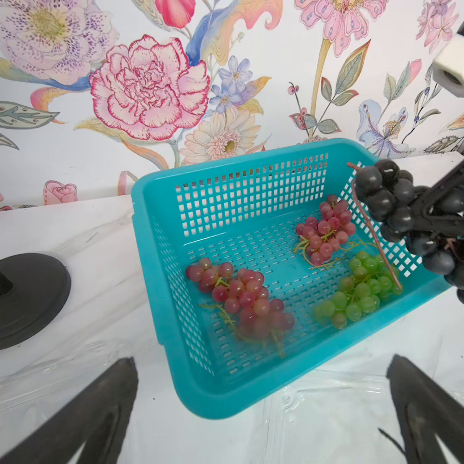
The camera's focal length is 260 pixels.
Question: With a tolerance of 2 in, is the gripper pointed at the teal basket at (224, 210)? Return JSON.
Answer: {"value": false}

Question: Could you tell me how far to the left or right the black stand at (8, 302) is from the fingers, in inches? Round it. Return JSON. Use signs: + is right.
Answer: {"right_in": -11}

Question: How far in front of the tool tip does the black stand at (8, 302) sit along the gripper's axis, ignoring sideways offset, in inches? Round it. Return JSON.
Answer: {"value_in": 6}

